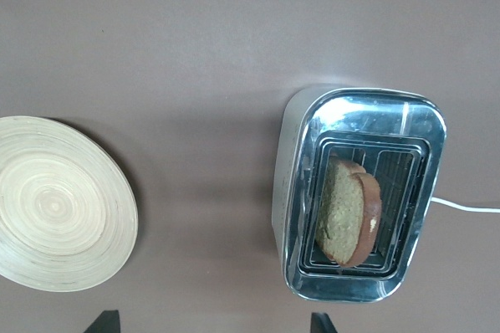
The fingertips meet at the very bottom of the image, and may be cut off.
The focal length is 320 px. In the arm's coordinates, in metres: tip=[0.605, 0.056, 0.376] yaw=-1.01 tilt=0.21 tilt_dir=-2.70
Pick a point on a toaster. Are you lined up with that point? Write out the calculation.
Toaster: at (391, 131)
Going straight down, the gripper lands at: (236, 163)
Gap right in the image ≈ 0.161 m
Gap up in the image ≈ 0.071 m
Image right, in the arm's axes = (cos(yaw), sin(yaw)) = (cos(-1.01), sin(-1.01)) = (0.532, -0.847)
Image up, in the arm's axes = (-sin(yaw), cos(yaw)) = (0.847, 0.532)
Move = gap right · image right + gap up · image up = 0.161 · (0.532, -0.847) + 0.071 · (0.847, 0.532) = (0.146, -0.099) m
Target = tip + move = (0.605, 0.056) + (0.146, -0.099) = (0.751, -0.043) m
Distance to move = √(0.146² + (-0.099)²) = 0.176 m
Lined up (within 0.02 m)? 0.176 ≥ 0.02, so no
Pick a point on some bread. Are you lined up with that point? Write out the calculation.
Bread: at (350, 204)
Going straight down, the gripper lands at: (236, 163)
Gap right in the image ≈ 0.119 m
Gap up in the image ≈ 0.002 m
Image right, in the arm's axes = (cos(yaw), sin(yaw)) = (cos(-1.01), sin(-1.01)) = (0.532, -0.847)
Image up, in the arm's axes = (-sin(yaw), cos(yaw)) = (0.847, 0.532)
Move = gap right · image right + gap up · image up = 0.119 · (0.532, -0.847) + 0.002 · (0.847, 0.532) = (0.065, -0.100) m
Target = tip + move = (0.605, 0.056) + (0.065, -0.100) = (0.670, -0.044) m
Distance to move = √(0.065² + (-0.100)²) = 0.119 m
Lined up (within 0.02 m)? 0.119 ≥ 0.02, so no
